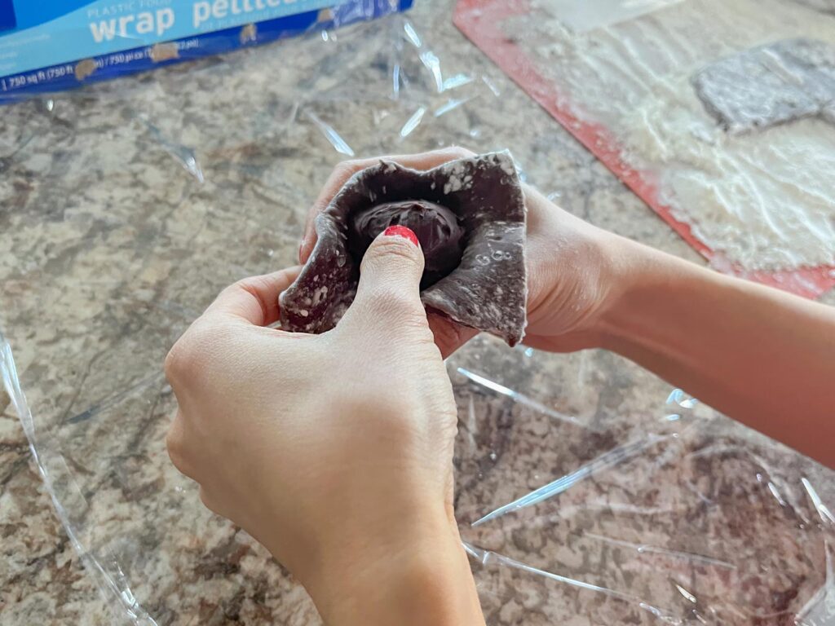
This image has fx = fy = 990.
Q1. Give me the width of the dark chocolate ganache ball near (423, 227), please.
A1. Roughly 0.04 m.

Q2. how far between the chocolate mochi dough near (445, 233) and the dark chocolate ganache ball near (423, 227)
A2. Roughly 0.01 m.

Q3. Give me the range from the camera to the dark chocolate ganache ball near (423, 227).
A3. Roughly 0.34 m.

